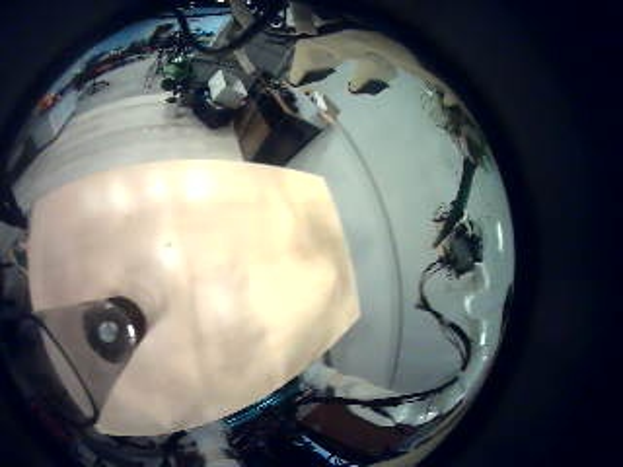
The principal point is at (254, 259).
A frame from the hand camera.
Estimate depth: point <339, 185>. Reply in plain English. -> Measured from the camera, point <339, 185> is 38.1 in away.
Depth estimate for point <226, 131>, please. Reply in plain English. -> Looking through the camera, point <226, 131> is about 51.6 in away.
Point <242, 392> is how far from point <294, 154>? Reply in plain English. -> Taking depth into account, point <294, 154> and point <242, 392> are 68.5 in apart.
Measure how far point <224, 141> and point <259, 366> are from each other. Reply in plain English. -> The segment joining point <224, 141> and point <259, 366> has a length of 72.9 in.
